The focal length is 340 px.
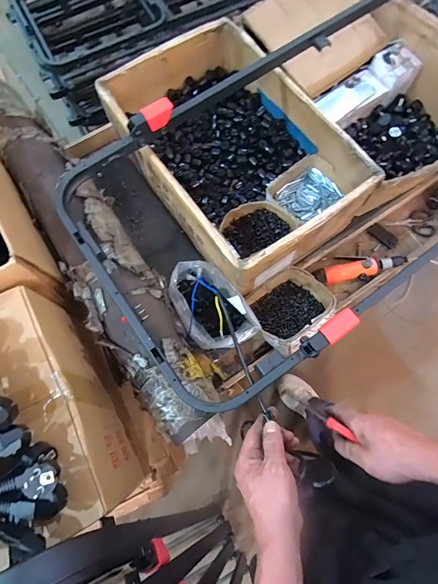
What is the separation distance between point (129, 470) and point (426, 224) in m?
0.839

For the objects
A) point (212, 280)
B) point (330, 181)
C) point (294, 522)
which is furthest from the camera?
point (330, 181)

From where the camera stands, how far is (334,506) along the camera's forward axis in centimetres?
66.4

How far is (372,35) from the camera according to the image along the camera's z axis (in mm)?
819

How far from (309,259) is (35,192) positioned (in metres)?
0.574

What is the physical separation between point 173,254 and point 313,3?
2.306ft

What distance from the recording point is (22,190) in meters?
0.642

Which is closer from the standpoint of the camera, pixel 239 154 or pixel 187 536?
pixel 239 154

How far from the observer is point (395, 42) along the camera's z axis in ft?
2.701

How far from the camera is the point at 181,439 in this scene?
0.510m

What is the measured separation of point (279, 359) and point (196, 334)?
199mm

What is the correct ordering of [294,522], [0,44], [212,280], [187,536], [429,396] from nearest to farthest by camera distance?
1. [294,522]
2. [212,280]
3. [187,536]
4. [429,396]
5. [0,44]

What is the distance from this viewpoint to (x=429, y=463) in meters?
0.406

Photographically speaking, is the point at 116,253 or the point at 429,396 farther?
the point at 429,396

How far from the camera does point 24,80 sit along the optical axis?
180.9cm

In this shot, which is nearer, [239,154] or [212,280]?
[212,280]

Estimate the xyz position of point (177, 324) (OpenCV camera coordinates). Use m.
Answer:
(-0.079, 0.062, 0.656)

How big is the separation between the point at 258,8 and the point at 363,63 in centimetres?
28.3

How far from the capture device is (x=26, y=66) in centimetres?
189.0

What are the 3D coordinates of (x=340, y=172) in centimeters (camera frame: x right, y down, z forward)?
(26.2, -25.6, 73.8)

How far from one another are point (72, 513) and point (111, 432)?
0.422 feet

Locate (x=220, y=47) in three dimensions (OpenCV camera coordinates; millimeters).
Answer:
(4, -600, 843)

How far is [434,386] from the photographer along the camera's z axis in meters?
1.358
